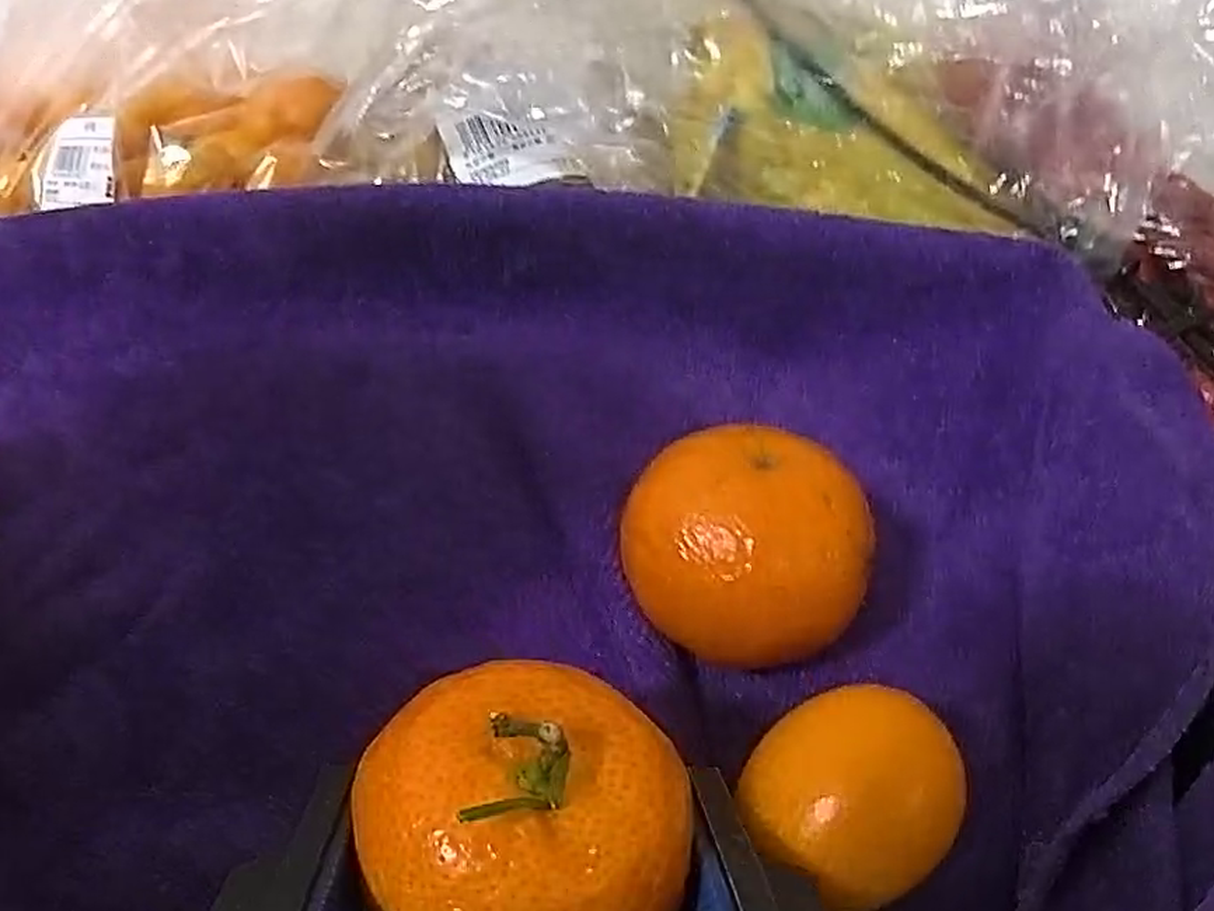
Question: In this wrist-camera shot, is the towel at 306,454 to the right or the left of the smaller orange at 750,536?
1. right 2. left
Answer: 2

Question: If the robot picked up the towel at 306,454 and set it down at the large stemmed mandarin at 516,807, would the object move farther from the camera or closer to the camera?
1. farther 2. closer
Answer: 2

Question: With the gripper camera view in mind, would the smaller orange at 750,536 be narrower than 0.022 m?
1. No 2. Yes
Answer: 1

Question: To reach the large stemmed mandarin, does the towel at 306,454 need to go left or right, judging by the image?
1. right 2. left
Answer: 1

Question: Judging by the image, which way, down or up, should the large stemmed mandarin go to reach the towel at 306,454?
1. up 2. down
Answer: 1

Question: is the large stemmed mandarin down or up from the smaller orange at 750,536 in the frame
1. down 2. up
Answer: 1

